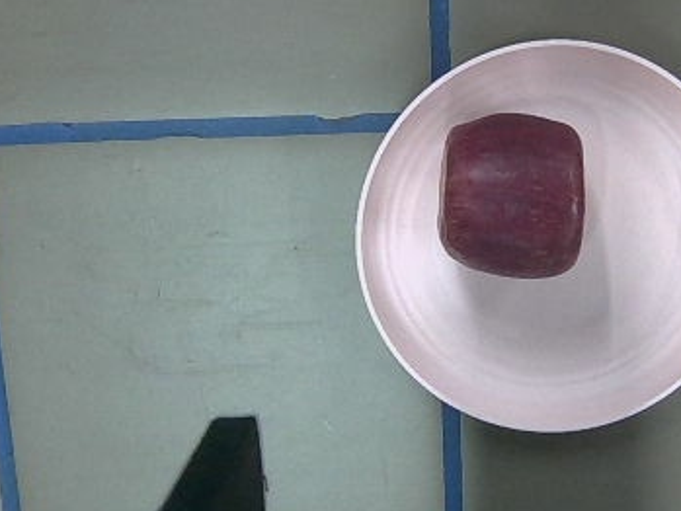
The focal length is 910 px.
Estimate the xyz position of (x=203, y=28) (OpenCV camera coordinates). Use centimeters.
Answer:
(-6.7, -11.3, 46.2)

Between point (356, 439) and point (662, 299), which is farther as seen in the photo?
point (356, 439)

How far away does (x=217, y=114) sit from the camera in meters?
0.47

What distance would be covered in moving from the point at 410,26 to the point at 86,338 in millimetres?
234

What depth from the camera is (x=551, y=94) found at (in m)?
0.44

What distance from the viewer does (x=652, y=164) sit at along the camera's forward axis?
1.463ft

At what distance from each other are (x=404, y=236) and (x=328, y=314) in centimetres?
6.0

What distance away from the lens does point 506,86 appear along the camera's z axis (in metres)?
0.44

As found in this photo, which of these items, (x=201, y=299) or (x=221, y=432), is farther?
(x=201, y=299)

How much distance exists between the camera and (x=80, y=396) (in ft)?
1.67

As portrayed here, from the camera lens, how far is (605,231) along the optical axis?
1.501ft

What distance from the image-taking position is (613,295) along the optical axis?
0.46 meters

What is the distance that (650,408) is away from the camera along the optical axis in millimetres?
480

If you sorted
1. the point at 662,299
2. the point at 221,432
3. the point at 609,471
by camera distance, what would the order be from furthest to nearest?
the point at 609,471, the point at 662,299, the point at 221,432

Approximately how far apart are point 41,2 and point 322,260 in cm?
18.7

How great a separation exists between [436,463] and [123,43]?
10.68 inches

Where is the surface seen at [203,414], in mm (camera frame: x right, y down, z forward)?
(-71, 84, 505)

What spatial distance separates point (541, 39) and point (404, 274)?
137mm

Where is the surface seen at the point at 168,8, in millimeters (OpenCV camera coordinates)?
(-84, -122, 461)

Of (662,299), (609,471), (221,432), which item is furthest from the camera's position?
(609,471)

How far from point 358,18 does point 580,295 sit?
18.2 cm

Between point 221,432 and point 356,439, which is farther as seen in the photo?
point 356,439

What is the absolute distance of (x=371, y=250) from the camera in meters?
0.46
